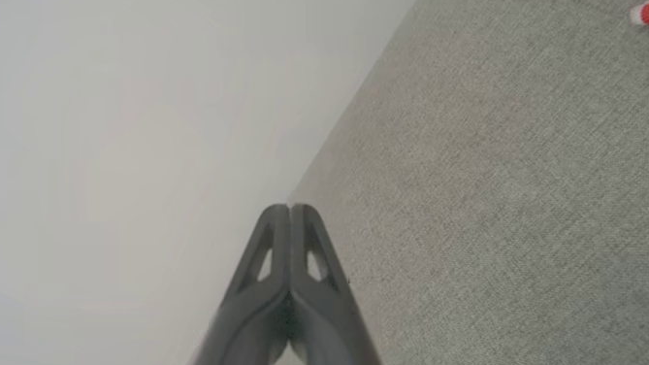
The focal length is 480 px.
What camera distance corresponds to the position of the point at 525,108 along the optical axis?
8.75 inches

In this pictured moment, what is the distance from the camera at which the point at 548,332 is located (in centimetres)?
17.4

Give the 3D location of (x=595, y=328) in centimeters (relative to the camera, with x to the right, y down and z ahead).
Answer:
(8.7, 4.7, 16.2)

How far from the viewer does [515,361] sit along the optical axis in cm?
18.1

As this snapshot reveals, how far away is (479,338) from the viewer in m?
0.20

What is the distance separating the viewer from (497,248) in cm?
20.6

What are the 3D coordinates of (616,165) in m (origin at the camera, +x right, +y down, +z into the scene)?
(0.101, -0.006, 0.174)

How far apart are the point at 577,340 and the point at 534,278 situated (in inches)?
1.06

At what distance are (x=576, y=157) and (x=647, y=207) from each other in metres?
0.03

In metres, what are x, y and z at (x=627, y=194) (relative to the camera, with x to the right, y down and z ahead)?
(0.101, 0.004, 0.167)

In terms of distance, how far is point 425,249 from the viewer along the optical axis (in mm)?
246

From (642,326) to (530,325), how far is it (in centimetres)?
3.7

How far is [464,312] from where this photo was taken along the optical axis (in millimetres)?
208

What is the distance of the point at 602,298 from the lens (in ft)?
0.54

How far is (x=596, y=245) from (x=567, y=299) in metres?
0.02

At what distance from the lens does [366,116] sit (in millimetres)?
378
